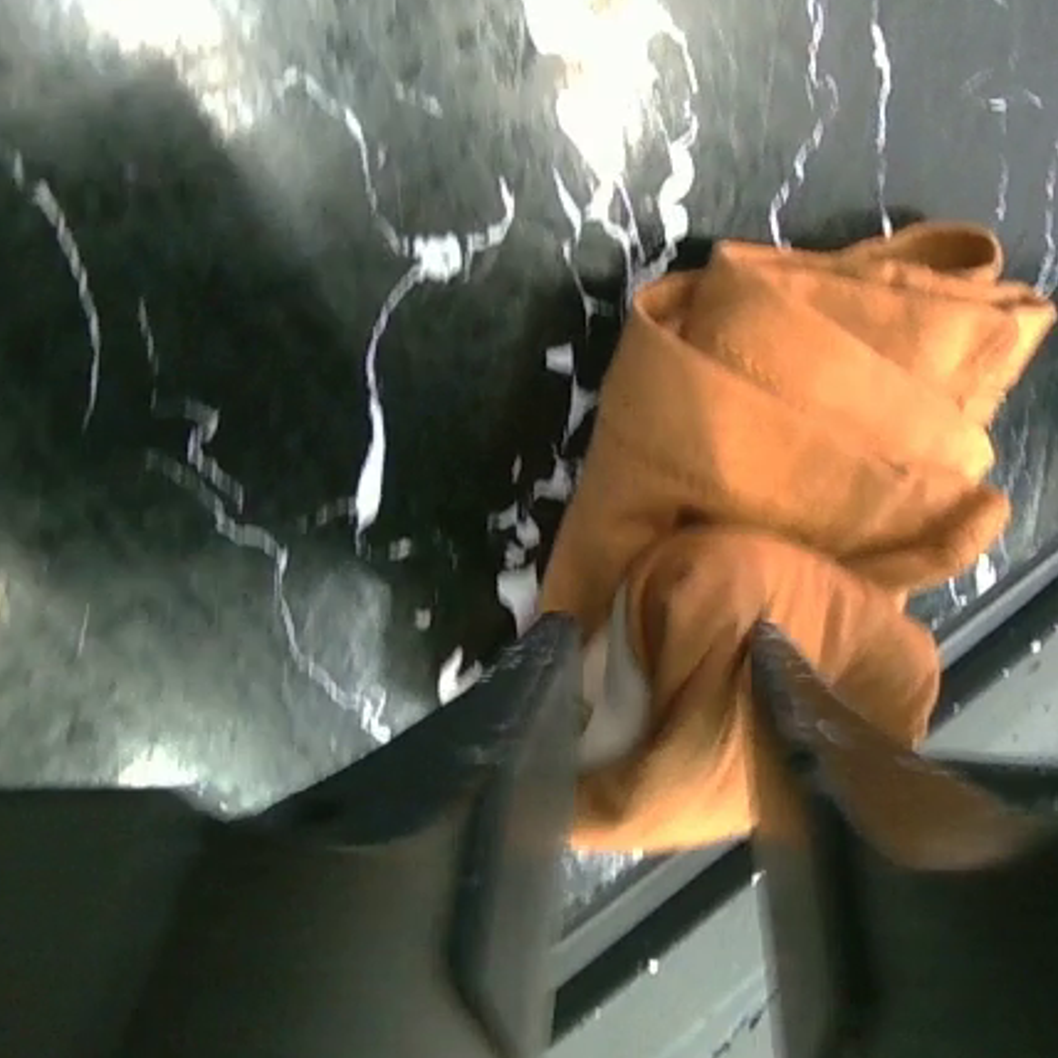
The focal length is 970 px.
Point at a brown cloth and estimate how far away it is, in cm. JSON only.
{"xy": [789, 456], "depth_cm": 15.1}
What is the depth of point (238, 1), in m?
0.10
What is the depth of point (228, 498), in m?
0.12
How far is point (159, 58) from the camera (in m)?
0.10
